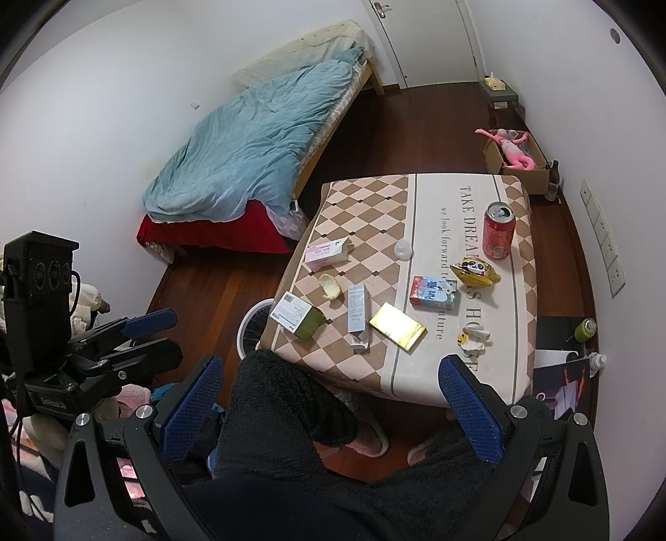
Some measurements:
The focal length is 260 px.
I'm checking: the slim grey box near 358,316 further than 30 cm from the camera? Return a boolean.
true
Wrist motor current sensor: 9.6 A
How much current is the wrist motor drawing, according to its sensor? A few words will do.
9.6 A
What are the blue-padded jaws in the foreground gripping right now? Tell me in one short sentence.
They are open and not holding anything.
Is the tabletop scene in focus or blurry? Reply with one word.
Focused
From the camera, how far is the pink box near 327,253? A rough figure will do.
Close to 71 cm.
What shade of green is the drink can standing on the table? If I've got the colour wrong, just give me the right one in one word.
Red
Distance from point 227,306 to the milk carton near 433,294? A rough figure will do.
Best guess: 125 cm.
